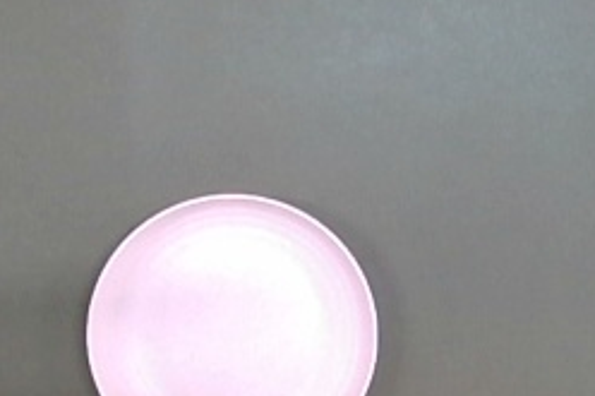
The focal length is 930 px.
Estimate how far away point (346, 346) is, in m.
0.650
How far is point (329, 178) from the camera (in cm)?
64.3
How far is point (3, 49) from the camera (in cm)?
61.9
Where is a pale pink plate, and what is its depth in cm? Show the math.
Pixel: (231, 334)
Edges: (87, 336), (375, 336)
Apparent size = 375 - 87 = 288 px
Physical size ≈ 19.7 cm
Depth = focal length × physical size / apparent size = 930 × 19.7 / 288 = 63.6 cm
